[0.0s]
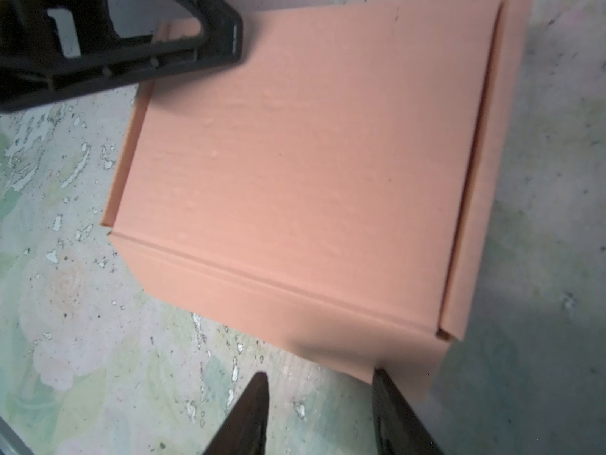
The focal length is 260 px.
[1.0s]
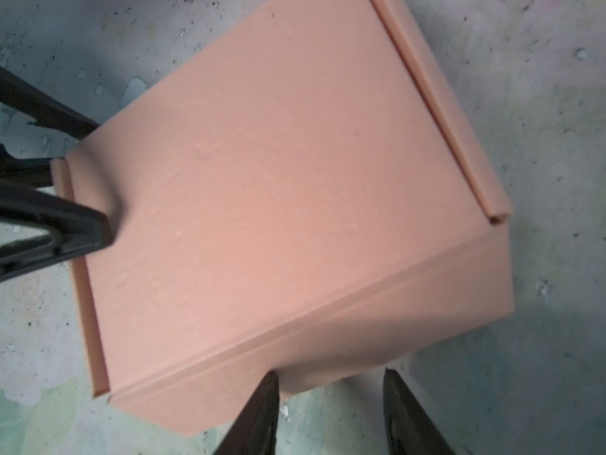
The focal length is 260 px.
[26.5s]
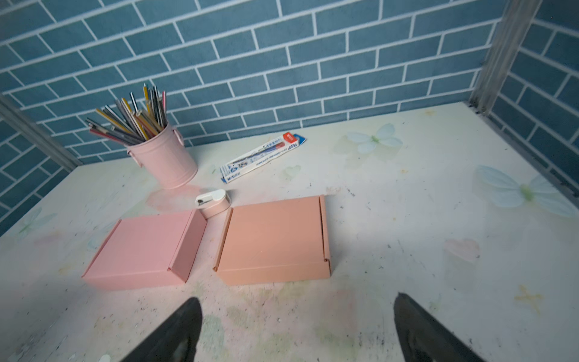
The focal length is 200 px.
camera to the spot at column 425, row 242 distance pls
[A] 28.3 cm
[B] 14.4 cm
[A]
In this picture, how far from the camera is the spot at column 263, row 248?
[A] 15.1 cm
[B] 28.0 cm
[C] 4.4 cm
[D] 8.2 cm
[B]
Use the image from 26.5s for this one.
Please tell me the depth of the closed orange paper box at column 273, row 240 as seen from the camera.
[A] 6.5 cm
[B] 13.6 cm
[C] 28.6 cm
[C]
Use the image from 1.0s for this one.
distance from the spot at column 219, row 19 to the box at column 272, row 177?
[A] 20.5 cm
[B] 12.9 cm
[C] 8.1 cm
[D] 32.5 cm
[B]
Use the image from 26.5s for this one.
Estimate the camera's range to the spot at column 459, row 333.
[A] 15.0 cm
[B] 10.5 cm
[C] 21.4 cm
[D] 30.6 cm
[C]
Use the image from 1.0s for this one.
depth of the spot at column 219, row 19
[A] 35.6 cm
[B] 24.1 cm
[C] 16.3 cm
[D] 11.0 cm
[C]
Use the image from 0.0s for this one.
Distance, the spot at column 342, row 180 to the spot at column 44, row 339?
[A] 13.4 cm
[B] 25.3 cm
[B]
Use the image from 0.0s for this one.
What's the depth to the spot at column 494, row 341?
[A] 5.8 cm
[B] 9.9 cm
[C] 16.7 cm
[B]
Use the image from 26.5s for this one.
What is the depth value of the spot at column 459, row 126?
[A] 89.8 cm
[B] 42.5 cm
[B]
